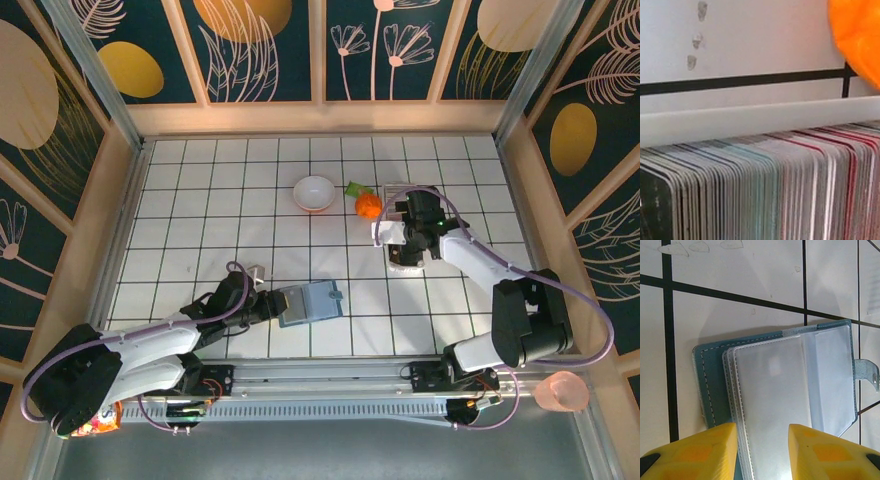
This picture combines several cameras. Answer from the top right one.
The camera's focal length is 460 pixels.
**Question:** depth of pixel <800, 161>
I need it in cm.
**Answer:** 11.8 centimeters

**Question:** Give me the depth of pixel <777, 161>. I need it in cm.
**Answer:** 11.4 centimeters

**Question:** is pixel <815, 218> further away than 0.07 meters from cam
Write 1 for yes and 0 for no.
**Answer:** 1

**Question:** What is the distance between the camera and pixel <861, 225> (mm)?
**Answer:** 137 millimeters

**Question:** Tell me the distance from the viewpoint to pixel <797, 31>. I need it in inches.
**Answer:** 7.1 inches

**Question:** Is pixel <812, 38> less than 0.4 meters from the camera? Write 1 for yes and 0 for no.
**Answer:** 1

